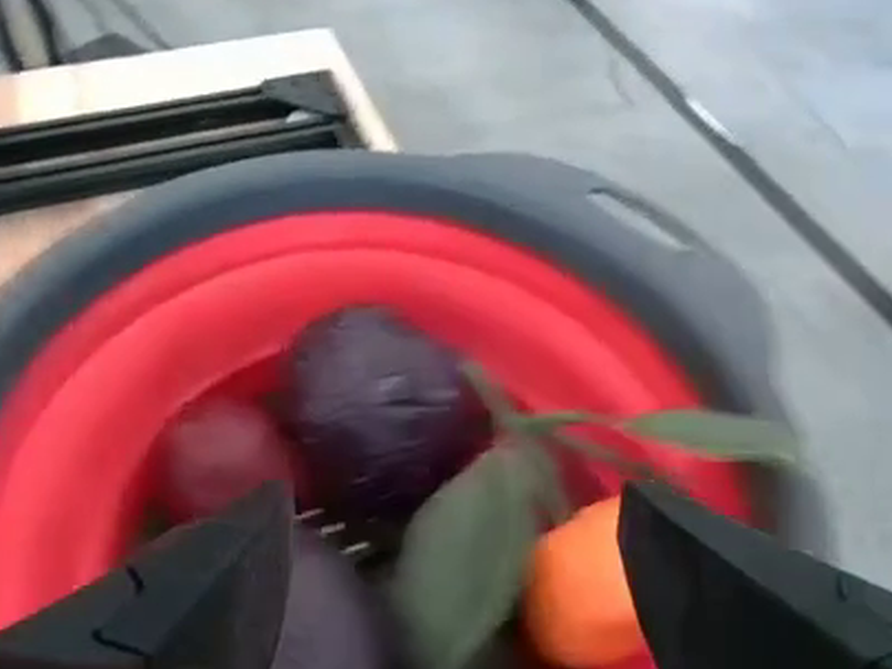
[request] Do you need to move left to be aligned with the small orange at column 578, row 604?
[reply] no
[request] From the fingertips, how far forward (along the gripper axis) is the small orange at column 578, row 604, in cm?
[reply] 3.0 centimetres
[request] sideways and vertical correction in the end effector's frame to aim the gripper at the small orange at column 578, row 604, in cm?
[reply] 2.9 centimetres to the right, 4.2 centimetres down
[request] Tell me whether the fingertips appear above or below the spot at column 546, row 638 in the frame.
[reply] above
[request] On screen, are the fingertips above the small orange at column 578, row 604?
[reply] yes
